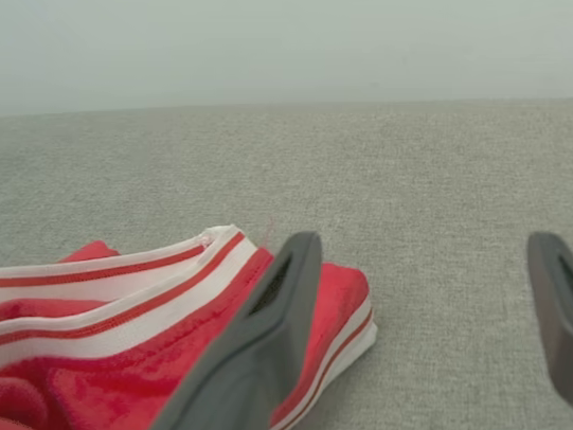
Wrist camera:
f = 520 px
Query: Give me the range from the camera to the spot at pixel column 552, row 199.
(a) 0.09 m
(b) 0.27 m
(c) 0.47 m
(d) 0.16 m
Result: (b) 0.27 m
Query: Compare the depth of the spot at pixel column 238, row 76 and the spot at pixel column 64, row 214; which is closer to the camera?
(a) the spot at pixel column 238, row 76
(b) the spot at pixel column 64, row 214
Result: (b) the spot at pixel column 64, row 214
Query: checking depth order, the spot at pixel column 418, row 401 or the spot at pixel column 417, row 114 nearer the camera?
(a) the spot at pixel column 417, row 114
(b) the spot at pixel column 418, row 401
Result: (b) the spot at pixel column 418, row 401
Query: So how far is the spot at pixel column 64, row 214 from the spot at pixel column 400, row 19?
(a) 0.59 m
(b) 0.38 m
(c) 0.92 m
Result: (b) 0.38 m
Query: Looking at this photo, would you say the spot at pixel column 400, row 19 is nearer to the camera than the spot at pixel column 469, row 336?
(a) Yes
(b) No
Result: (b) No
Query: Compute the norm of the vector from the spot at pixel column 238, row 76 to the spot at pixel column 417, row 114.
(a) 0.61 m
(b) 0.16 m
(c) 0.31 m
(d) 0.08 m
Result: (c) 0.31 m
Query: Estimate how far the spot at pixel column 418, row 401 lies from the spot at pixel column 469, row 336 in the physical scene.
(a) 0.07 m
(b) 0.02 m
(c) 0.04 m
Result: (c) 0.04 m
